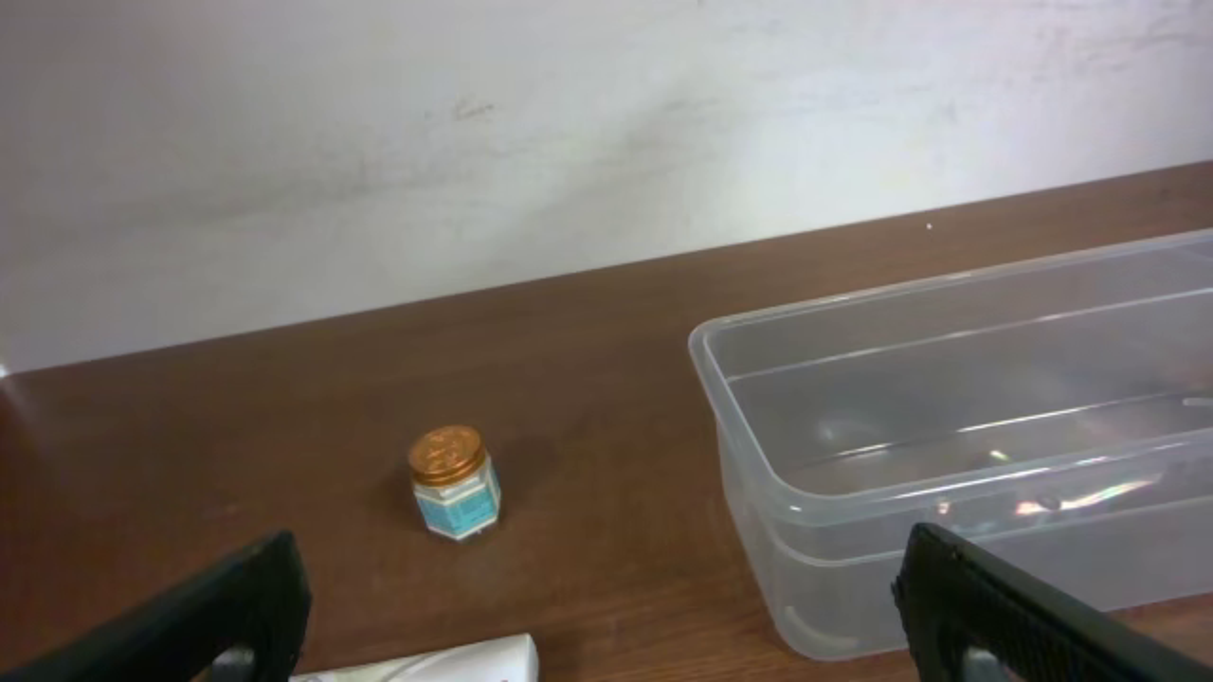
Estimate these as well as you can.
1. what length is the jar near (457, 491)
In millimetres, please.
about 59 millimetres
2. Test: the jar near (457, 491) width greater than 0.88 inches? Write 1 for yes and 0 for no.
1
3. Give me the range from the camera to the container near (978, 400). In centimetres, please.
about 34.0 centimetres
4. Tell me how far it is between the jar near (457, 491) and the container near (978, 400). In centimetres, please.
about 28.8 centimetres
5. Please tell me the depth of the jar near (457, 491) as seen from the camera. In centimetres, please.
about 31.5 centimetres
